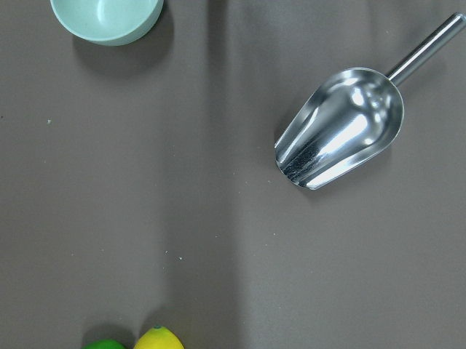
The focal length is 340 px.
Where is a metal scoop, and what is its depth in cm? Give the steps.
Position in the image: (350, 120)
Opposite edges: (357, 67), (398, 133)
Size in pixels = √((398 - 357)² + (133 - 67)²) = 78 px
Actual size ≈ 8.2 cm
Distance from the camera = focal length · actual size / size in pixels = 340 · 8.2 / 78 = 35.7 cm
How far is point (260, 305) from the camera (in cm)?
40.2
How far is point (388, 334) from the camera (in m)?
0.386
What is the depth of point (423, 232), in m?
0.386
